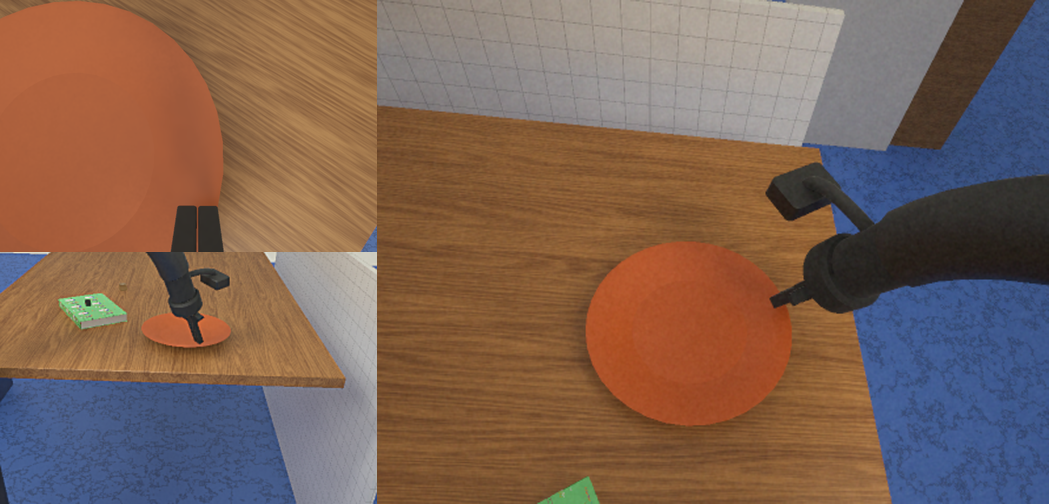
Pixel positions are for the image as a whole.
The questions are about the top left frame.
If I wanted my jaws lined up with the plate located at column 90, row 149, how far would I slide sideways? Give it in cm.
Taken left-right from the claw, the plate located at column 90, row 149 is located 8.4 centimeters left.

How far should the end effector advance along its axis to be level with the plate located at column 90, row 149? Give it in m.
Measured along the approach axis, the fingertips are short of the plate located at column 90, row 149 by 0.048 meters.

